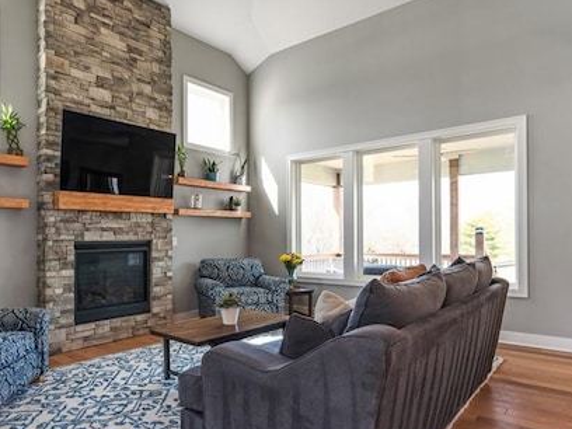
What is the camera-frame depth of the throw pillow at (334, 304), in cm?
229.4
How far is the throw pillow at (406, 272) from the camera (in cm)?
270.3
